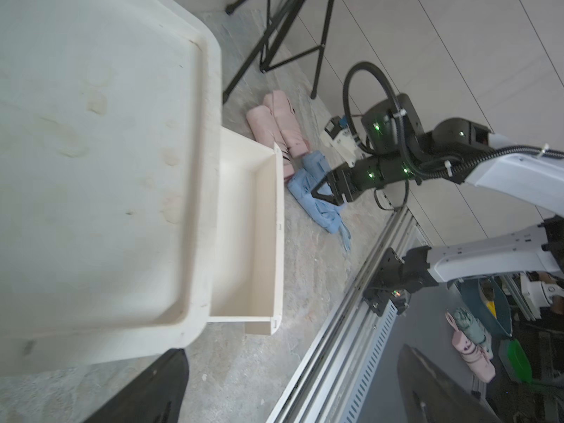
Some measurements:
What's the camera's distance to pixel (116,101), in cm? about 18.7cm
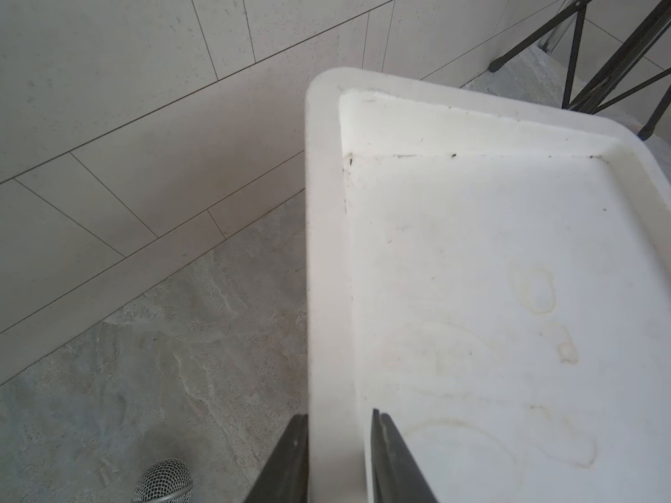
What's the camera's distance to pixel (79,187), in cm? about 23.8cm
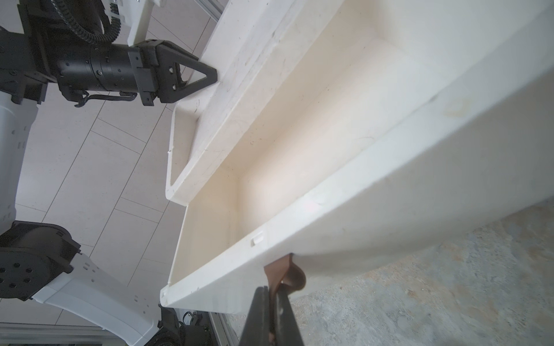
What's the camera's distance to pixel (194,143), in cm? about 28.1cm
